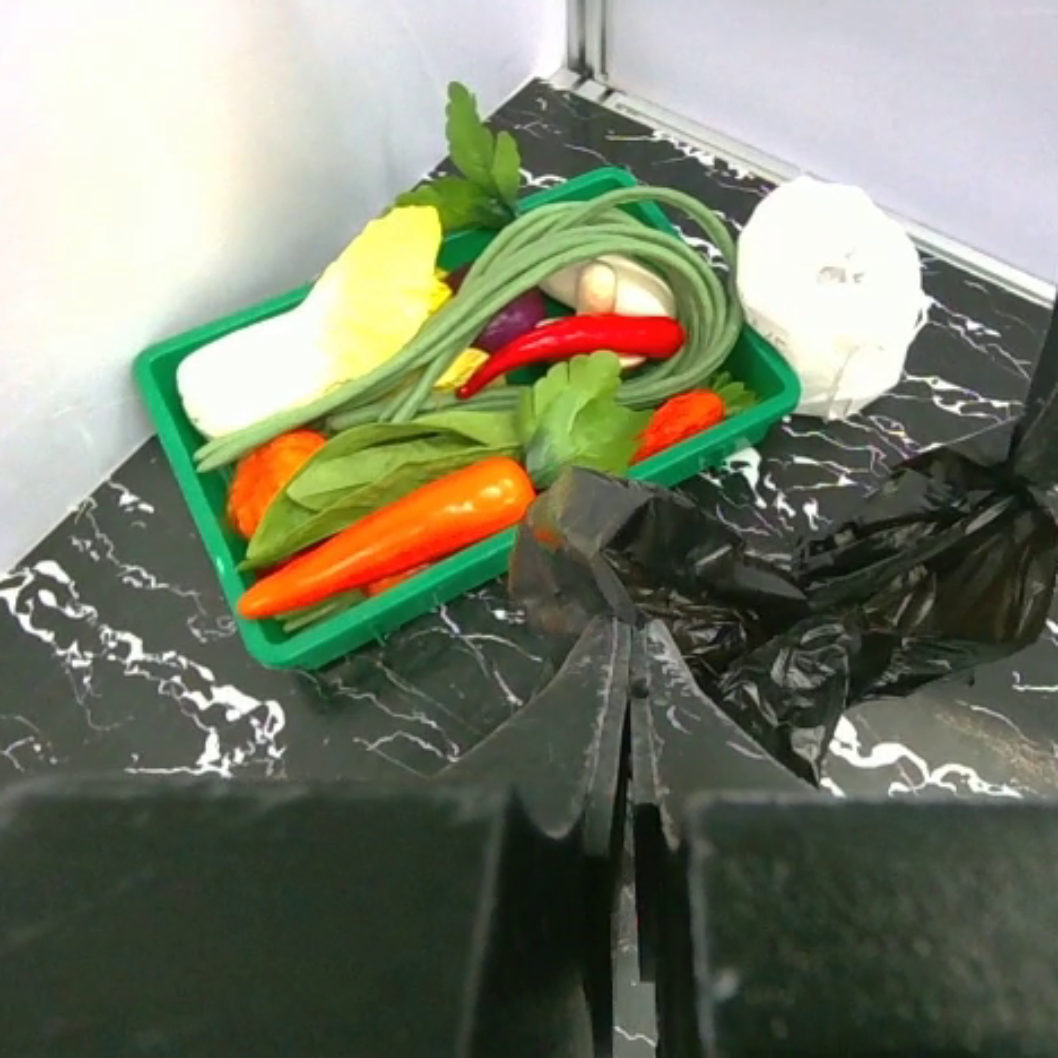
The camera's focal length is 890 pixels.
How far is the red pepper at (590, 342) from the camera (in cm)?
61.1
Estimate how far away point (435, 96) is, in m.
0.697
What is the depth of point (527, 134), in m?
0.765
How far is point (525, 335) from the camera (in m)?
0.570
